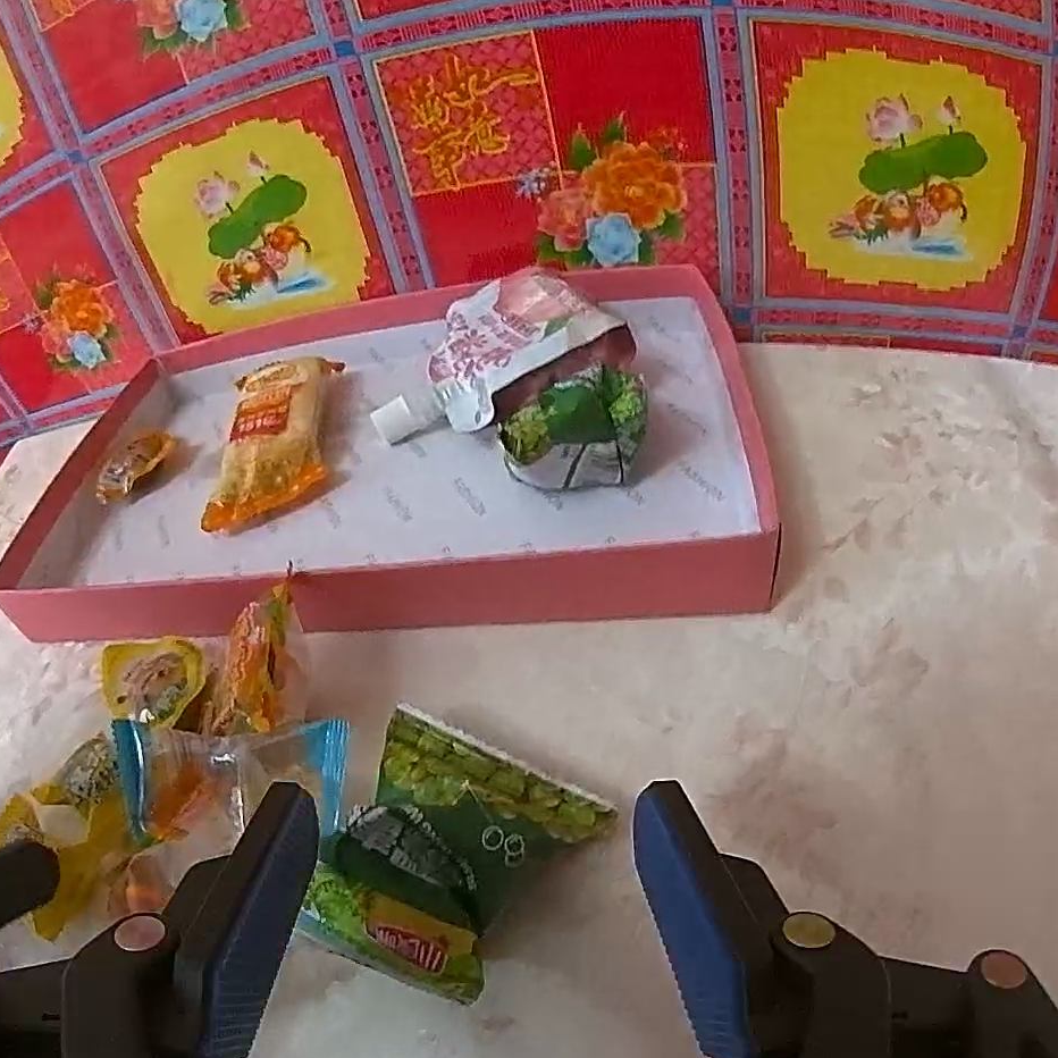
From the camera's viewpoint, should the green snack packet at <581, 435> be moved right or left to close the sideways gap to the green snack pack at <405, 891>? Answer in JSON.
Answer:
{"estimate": "left"}
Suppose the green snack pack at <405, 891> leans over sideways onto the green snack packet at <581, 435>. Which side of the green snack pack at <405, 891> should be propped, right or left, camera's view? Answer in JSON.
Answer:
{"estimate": "right"}
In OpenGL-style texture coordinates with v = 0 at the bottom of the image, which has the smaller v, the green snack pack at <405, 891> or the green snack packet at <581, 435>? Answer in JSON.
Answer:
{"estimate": "the green snack pack"}
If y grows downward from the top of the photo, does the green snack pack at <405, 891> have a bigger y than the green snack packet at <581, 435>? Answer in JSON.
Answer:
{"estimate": "yes"}
